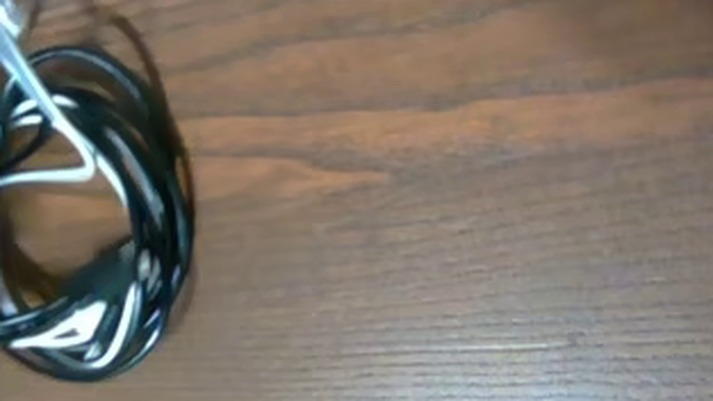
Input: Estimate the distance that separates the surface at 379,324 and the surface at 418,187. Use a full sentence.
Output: distance from the surface at 379,324 to the surface at 418,187 is roughly 4.8 cm
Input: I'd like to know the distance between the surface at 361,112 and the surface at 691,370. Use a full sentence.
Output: The straight-line distance between the surface at 361,112 and the surface at 691,370 is 12.7 cm.
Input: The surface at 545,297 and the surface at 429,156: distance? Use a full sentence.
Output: Measured in 3D, the distance from the surface at 545,297 to the surface at 429,156 is 5.7 cm.
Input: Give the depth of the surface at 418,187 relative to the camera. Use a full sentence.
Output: Measured from the camera, the surface at 418,187 is 24.4 cm away.
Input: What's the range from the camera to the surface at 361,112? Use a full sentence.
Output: The distance between the lens and the surface at 361,112 is 25.2 cm.
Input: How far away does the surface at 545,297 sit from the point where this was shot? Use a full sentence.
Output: The surface at 545,297 sits 22.7 cm from the camera.
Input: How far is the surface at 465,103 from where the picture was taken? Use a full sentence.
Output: From the look of it, the surface at 465,103 is 23.8 cm from the camera.
